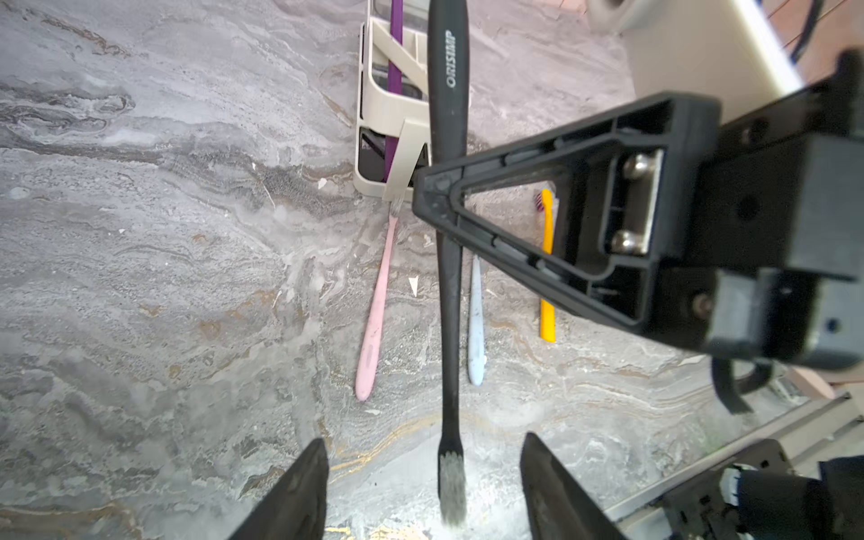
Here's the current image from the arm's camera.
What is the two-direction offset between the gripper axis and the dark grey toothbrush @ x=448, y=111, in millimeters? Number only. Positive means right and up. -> [8, 88]
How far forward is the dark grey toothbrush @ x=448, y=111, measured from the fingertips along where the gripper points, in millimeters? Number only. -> 50
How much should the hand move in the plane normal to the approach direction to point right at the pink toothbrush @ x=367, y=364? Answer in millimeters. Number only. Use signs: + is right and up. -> [-46, -84]
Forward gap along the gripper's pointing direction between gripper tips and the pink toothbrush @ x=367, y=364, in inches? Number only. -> 5.0
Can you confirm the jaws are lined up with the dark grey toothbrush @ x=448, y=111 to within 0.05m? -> No
